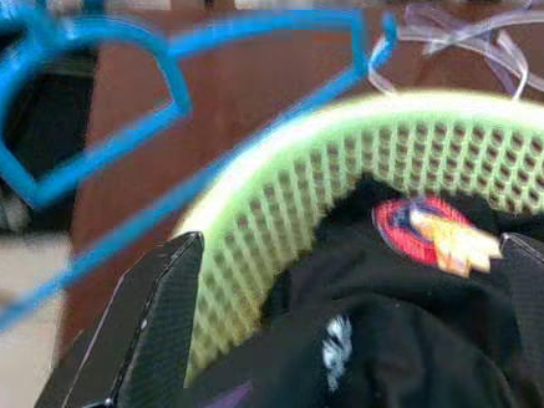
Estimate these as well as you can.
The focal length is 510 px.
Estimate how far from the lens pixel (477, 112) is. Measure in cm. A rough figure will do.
Somewhere near 30 centimeters.

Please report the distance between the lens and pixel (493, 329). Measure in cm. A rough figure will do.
24 centimeters from the camera.

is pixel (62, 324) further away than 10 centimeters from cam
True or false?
true

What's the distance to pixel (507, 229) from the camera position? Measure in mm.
303 millimeters from the camera.

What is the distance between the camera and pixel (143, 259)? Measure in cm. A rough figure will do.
10 centimeters from the camera.

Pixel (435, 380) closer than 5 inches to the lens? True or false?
false

